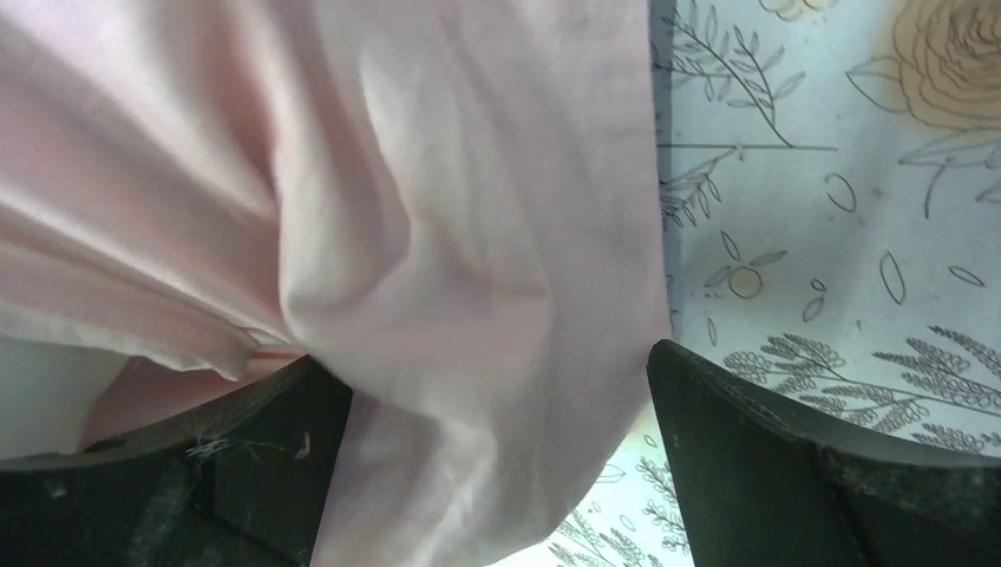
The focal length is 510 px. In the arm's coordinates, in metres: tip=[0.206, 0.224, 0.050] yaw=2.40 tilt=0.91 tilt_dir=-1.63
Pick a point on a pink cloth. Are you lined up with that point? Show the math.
Pink cloth: at (339, 177)
Spot straight below the gripper: (502, 352)
Offset right in the picture ≈ -0.023 m
Offset up in the picture ≈ 0.050 m
Picture right, in the arm's axes = (cos(yaw), sin(yaw)) = (cos(2.40), sin(2.40)) = (-0.737, 0.675)
Picture up, in the arm's axes = (-sin(yaw), cos(yaw)) = (-0.675, -0.737)
Move = offset right × picture right + offset up × picture up = -0.023 × (-0.737, 0.675) + 0.050 × (-0.675, -0.737) = (-0.017, -0.052) m
New position = tip + move = (0.206, 0.224) + (-0.017, -0.052) = (0.189, 0.172) m
Length of the move = √((-0.017)² + (-0.052)²) = 0.055 m
Lined up (within 0.02 m)? 0.055 ≥ 0.02, so no
